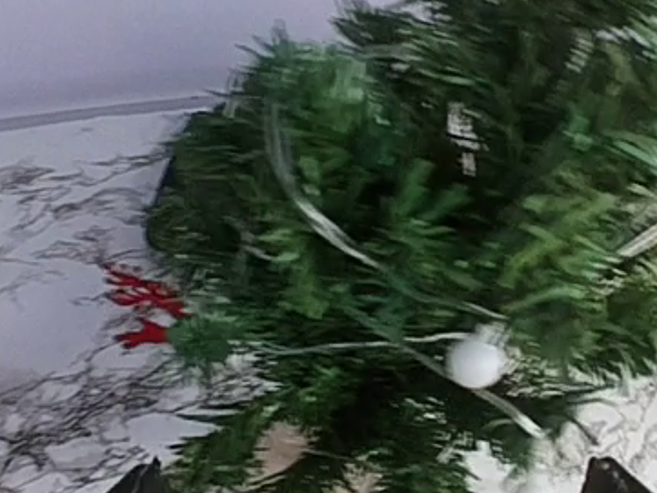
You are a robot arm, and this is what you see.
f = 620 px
Query: Can you estimate how wide the white ornament at (477, 362) actually is, in millimetres? Just the number.
Result: 17
